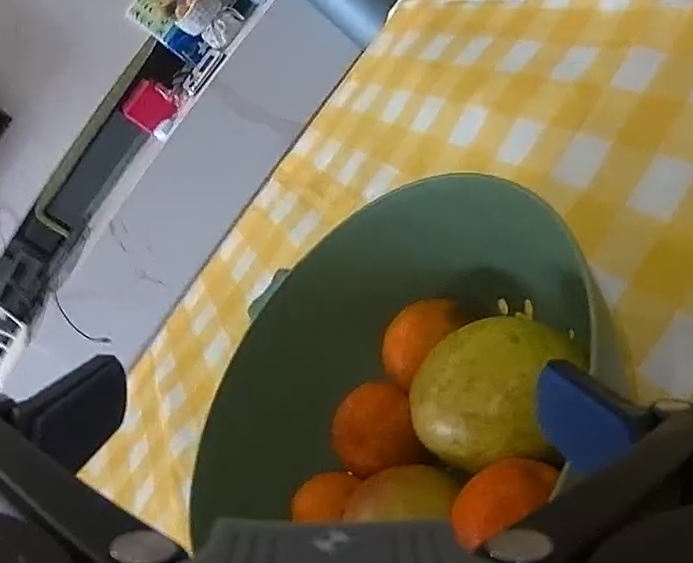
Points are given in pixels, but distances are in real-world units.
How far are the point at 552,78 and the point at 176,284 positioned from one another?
1.539m

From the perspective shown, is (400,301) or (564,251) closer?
(564,251)

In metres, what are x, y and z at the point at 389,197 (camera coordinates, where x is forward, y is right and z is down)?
(0.269, 0.018, -0.035)

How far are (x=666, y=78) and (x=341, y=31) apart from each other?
142.1 centimetres

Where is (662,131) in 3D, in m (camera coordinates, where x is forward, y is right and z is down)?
(0.266, 0.147, -0.066)

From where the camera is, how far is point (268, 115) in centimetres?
169.2

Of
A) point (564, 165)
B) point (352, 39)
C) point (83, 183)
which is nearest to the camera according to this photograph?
point (564, 165)

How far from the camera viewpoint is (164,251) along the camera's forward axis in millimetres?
1721

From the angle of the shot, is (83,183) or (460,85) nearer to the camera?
(460,85)

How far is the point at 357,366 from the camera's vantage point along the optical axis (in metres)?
0.316

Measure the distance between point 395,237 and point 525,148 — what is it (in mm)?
109

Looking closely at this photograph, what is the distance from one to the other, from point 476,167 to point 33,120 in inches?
66.84

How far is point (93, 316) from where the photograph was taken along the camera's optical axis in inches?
66.97

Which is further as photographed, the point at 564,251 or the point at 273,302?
the point at 273,302

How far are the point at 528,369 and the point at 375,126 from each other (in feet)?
1.092

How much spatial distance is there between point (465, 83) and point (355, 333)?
8.36 inches

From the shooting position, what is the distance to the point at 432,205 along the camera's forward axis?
0.260 meters

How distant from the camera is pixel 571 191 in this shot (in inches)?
11.67

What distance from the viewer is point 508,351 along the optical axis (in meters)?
0.209

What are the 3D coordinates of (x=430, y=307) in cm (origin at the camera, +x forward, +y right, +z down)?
(27.6, 3.6, 1.1)

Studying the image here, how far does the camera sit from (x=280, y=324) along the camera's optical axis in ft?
1.000

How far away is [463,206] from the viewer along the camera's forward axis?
0.250 m

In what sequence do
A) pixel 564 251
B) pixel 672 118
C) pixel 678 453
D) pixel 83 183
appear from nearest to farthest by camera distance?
pixel 678 453, pixel 564 251, pixel 672 118, pixel 83 183
